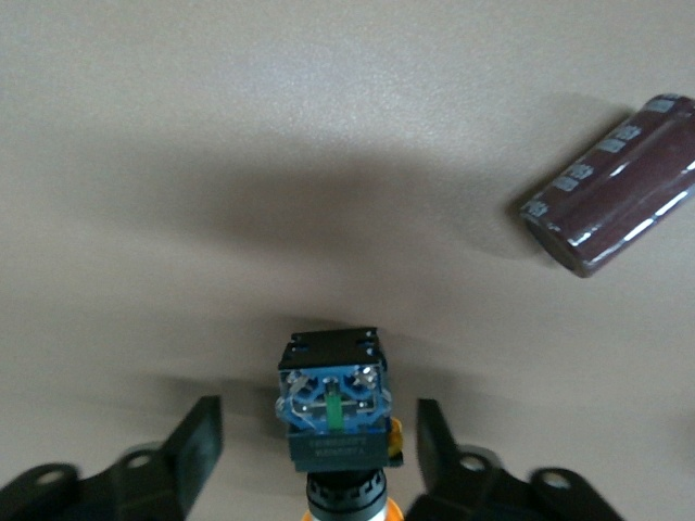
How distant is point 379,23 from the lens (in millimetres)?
129

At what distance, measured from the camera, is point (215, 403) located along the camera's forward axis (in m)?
0.153

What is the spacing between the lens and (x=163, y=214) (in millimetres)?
144

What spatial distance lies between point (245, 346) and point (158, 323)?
33 mm

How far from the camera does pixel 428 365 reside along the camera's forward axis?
0.523ft

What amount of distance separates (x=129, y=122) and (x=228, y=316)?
74mm

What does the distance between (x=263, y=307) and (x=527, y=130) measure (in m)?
0.109

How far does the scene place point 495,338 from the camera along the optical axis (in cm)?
15.6

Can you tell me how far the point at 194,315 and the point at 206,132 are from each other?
0.065m

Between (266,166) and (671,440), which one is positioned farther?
(671,440)

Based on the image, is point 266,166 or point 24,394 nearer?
point 266,166

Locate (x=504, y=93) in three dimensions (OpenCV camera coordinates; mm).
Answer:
(49, -54, 134)

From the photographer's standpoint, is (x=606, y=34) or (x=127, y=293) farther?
(x=127, y=293)

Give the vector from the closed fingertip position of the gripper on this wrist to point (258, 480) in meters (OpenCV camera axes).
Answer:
(-0.027, 0.031, 0.010)

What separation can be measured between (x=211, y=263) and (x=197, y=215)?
0.69 inches

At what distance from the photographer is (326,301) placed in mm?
153

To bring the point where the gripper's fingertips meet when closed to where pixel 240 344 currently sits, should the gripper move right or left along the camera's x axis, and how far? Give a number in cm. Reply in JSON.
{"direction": "left", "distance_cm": 3.0}

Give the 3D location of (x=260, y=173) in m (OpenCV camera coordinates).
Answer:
(-0.030, -0.030, 0.141)

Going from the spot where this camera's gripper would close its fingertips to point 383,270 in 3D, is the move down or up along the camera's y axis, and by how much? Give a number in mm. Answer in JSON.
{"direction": "up", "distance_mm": 57}

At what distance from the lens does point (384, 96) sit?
134 mm

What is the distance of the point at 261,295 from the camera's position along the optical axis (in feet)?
0.499

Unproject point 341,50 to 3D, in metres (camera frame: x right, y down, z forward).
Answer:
(-0.003, -0.066, 0.131)

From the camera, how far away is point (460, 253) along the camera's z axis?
14.8cm

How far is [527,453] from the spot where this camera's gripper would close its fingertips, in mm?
85

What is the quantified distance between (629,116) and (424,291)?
0.289ft
